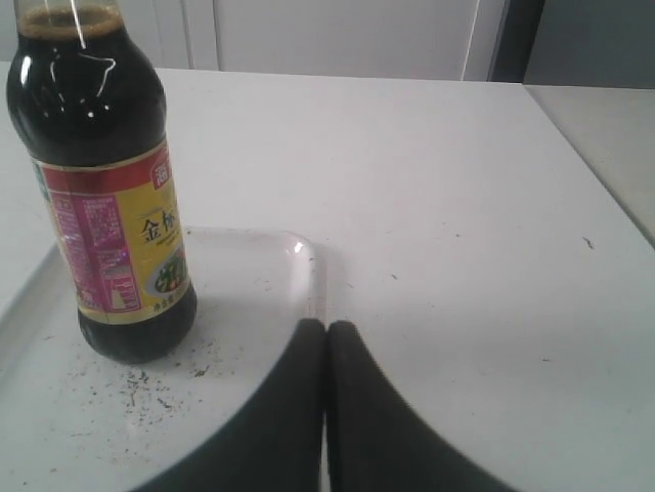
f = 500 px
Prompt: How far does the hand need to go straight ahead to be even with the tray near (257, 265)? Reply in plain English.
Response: Around 23.7 centimeters forward.

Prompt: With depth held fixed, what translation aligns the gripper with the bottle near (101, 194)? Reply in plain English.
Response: Roughly 10.0 centimeters left and 0.4 centimeters up.

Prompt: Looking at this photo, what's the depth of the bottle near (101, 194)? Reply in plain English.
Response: It's about 23.0 centimeters away.

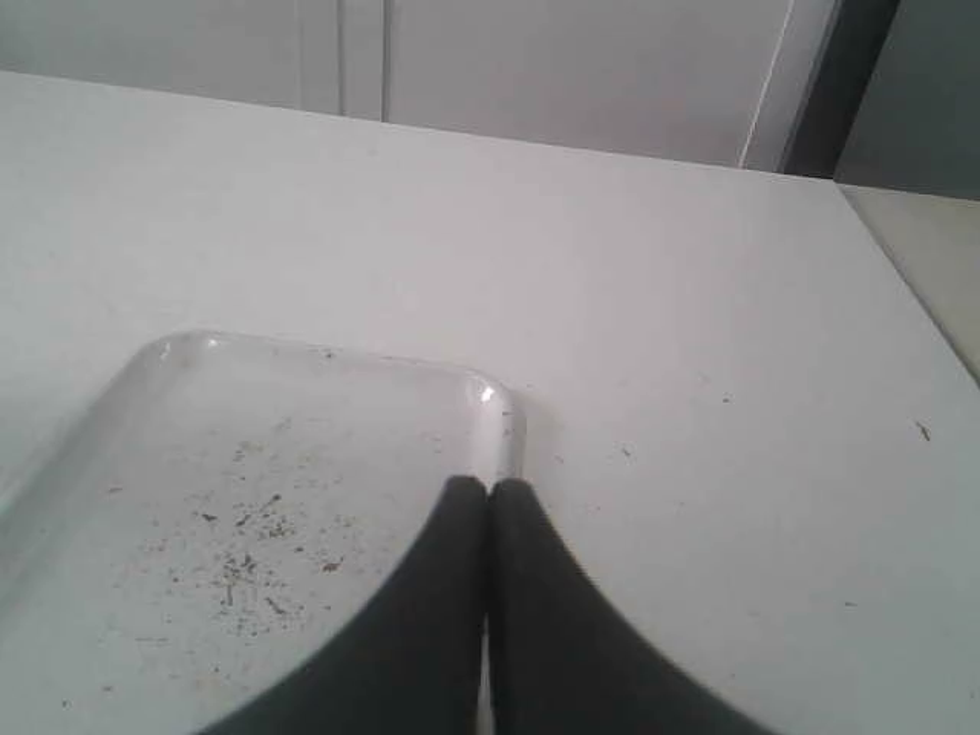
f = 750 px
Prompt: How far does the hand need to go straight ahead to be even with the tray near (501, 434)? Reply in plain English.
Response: Around 22.5 centimeters forward.

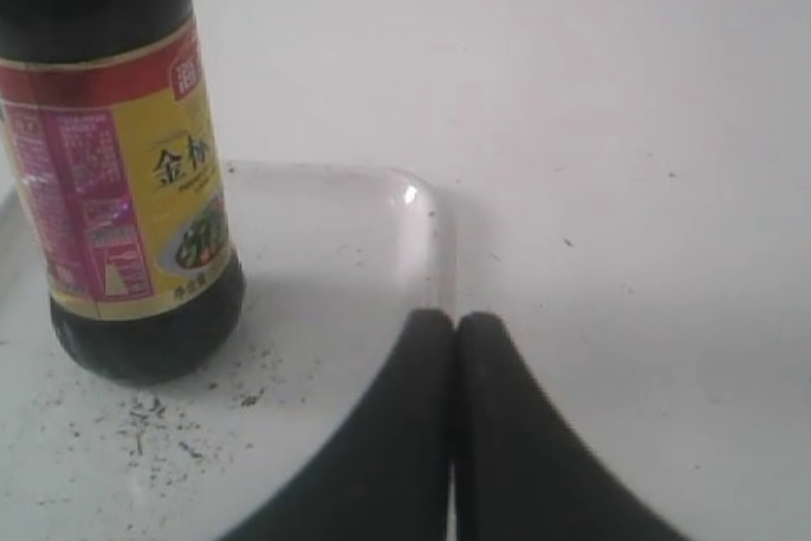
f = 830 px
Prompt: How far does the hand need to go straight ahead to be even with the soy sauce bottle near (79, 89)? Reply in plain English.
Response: Around 11.8 centimeters forward.

